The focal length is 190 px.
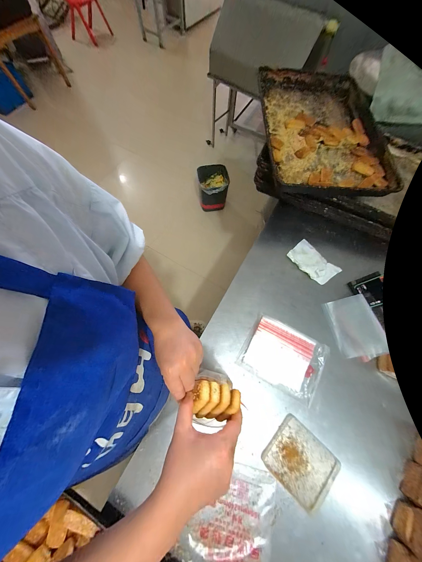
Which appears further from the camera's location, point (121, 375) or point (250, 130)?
point (250, 130)

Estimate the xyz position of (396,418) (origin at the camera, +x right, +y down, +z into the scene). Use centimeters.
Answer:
(51.3, 38.0, 51.9)

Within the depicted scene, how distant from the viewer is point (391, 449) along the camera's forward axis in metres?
0.504

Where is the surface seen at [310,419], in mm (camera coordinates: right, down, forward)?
(257, 357, 484)

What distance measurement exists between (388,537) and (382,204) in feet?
2.953

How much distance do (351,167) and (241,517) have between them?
1008 millimetres

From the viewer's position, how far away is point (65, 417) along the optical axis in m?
0.143

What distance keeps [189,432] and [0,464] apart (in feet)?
0.680

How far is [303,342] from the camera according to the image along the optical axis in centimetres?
52.9

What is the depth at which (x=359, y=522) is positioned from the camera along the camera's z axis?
0.427 metres

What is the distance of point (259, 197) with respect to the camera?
153.8cm

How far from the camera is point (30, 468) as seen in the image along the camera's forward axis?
4.83 inches

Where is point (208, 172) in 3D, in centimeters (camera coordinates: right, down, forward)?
(-1.7, -86.2, 148.9)

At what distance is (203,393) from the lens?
286 millimetres

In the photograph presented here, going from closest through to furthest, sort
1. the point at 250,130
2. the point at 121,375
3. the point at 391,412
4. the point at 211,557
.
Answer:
the point at 121,375 < the point at 211,557 < the point at 391,412 < the point at 250,130

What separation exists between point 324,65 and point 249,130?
0.836 meters

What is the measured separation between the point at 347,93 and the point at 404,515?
1.347m

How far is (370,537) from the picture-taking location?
41.2cm

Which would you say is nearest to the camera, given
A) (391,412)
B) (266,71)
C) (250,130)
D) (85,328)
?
(85,328)

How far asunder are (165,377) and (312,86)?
1156mm

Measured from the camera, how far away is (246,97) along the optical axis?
159.2 cm

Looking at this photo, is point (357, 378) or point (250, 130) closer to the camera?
point (357, 378)
